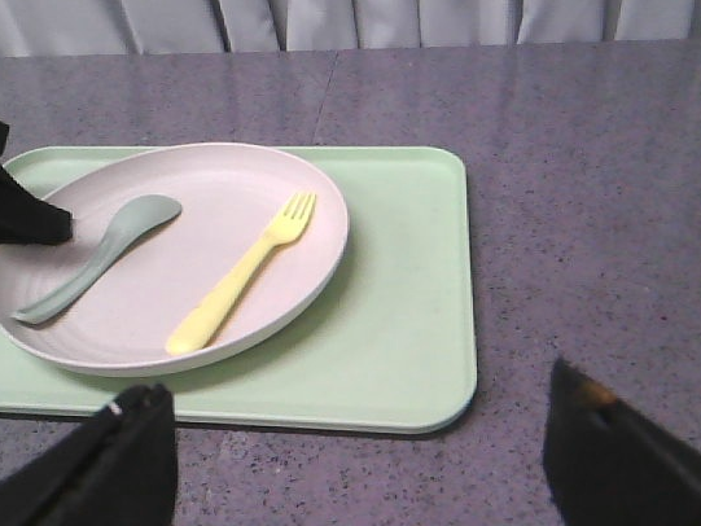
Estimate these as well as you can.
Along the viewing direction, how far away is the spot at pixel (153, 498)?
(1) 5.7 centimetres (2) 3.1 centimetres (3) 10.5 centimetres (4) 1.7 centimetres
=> (3) 10.5 centimetres
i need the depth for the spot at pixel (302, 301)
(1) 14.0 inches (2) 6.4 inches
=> (1) 14.0 inches
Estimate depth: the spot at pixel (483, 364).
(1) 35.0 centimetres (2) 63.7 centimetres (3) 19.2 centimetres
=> (1) 35.0 centimetres
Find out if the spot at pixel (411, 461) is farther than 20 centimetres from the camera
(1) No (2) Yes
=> (2) Yes
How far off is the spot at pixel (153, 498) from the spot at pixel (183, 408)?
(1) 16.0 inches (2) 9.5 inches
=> (2) 9.5 inches
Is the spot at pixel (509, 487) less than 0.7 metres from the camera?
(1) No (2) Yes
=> (2) Yes
